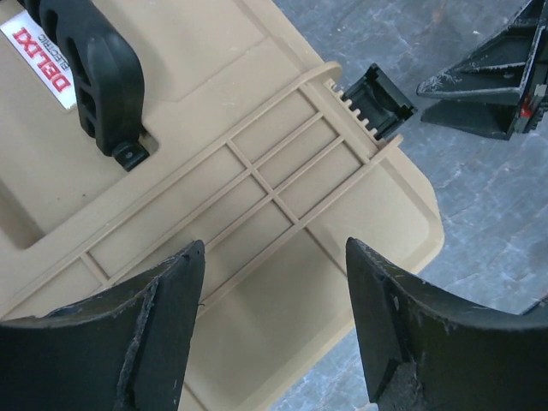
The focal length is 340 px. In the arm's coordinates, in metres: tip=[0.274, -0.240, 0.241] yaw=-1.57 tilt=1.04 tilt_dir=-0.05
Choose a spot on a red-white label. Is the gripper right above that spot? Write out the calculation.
Red-white label: pixel (23, 33)
Going straight down, the gripper lands at: (273, 251)
Error right in the picture ≈ -0.134 m
Error up in the picture ≈ 0.118 m
Picture right, in the arm's axes = (cos(yaw), sin(yaw)) = (cos(-1.57), sin(-1.57)) = (0.001, -1.000)
Picture up, in the arm's axes = (-sin(yaw), cos(yaw)) = (1.000, 0.001)
Move = error right × picture right + error up × picture up = -0.134 × (0.001, -1.000) + 0.118 × (1.000, 0.001) = (0.118, 0.134) m
New position = tip + move = (0.274, -0.240) + (0.118, 0.134) = (0.392, -0.106) m
Distance to move = √(0.118² + 0.134²) = 0.179 m
Lined up (within 0.02 m)? 0.179 ≥ 0.02, so no
